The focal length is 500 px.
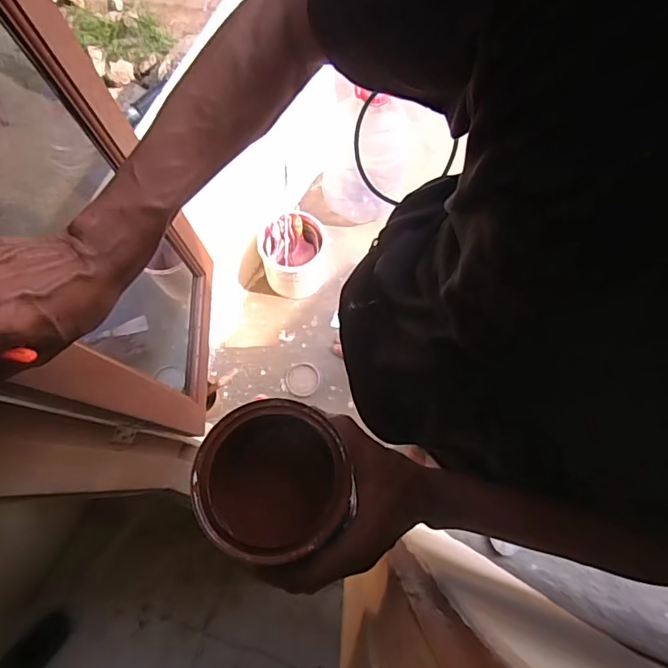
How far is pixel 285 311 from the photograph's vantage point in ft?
4.725

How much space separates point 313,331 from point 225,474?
1.033 meters

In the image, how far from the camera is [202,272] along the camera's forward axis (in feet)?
3.479

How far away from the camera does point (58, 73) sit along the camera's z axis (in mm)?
545

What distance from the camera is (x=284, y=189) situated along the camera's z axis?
1.570 meters

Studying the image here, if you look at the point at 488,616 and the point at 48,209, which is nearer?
the point at 488,616

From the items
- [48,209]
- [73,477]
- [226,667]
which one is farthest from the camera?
[226,667]

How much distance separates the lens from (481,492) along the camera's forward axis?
16.36 inches

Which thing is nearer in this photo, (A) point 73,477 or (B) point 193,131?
(B) point 193,131

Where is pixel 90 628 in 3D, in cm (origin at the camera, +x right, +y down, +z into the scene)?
(-64.3, 77.7, 132.4)

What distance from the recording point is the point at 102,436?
71.4cm

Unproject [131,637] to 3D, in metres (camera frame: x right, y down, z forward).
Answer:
(-0.535, 0.800, 1.322)

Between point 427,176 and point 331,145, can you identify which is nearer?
point 427,176

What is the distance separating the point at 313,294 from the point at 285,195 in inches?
14.26

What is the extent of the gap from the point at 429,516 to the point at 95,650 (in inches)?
52.12

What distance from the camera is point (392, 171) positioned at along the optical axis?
129.2 cm

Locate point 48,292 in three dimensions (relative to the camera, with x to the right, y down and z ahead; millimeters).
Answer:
(-173, -25, 304)

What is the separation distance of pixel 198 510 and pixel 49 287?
0.548 feet

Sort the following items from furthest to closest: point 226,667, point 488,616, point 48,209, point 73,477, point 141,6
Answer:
point 141,6 → point 226,667 → point 48,209 → point 73,477 → point 488,616

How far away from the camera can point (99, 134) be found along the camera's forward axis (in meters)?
0.628

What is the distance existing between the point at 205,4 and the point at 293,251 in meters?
1.081

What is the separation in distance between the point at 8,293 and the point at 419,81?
11.21 inches

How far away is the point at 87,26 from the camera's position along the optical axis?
175.4cm
